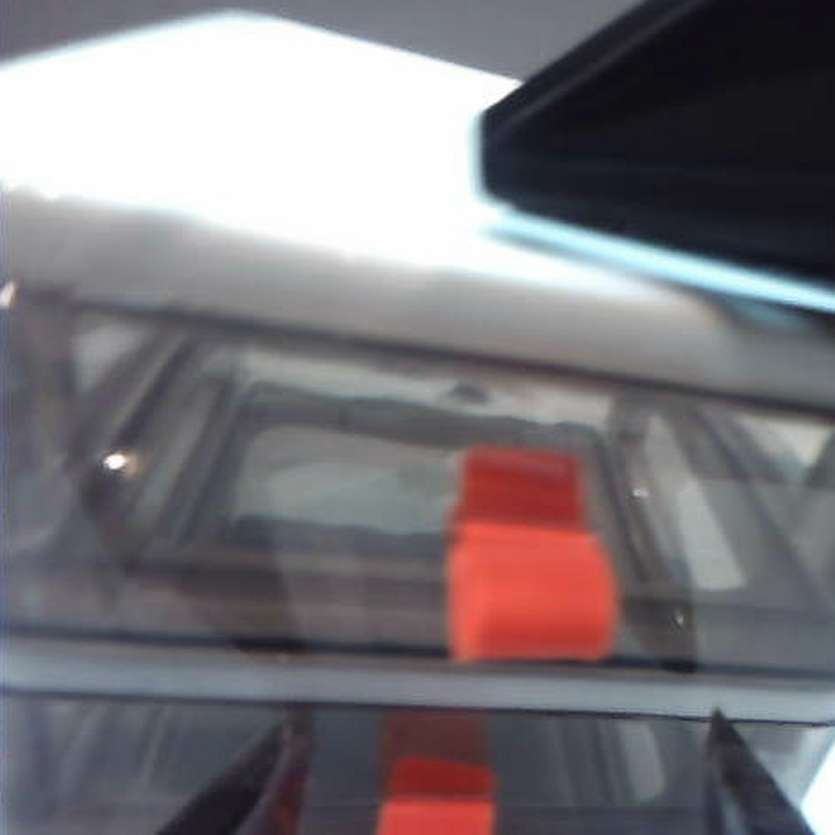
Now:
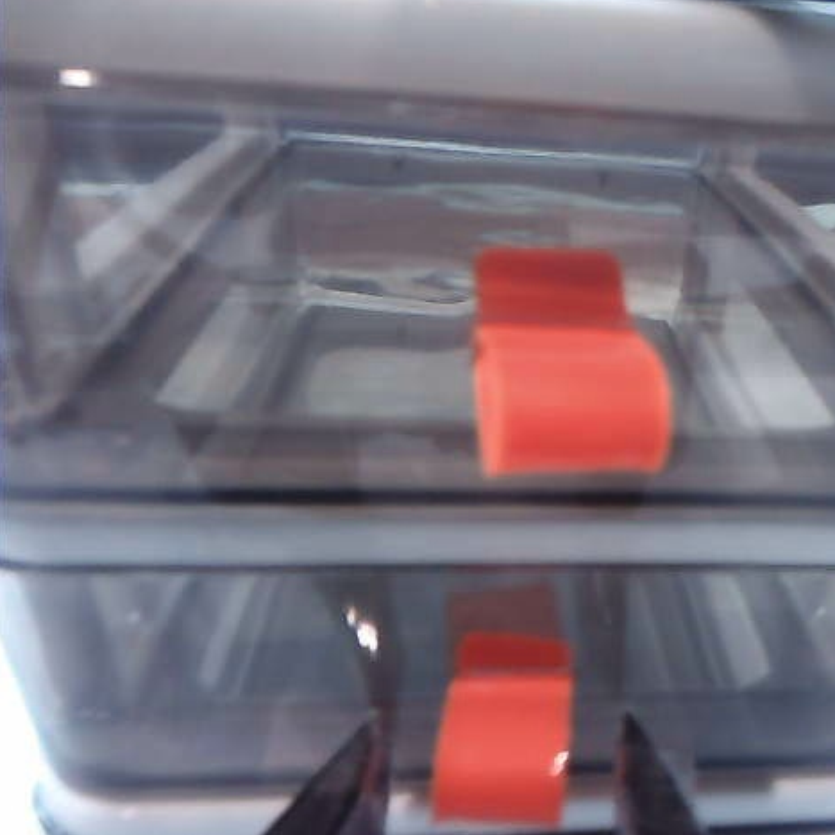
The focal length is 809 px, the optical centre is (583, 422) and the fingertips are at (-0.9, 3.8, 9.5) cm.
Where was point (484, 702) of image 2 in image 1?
[416, 823]
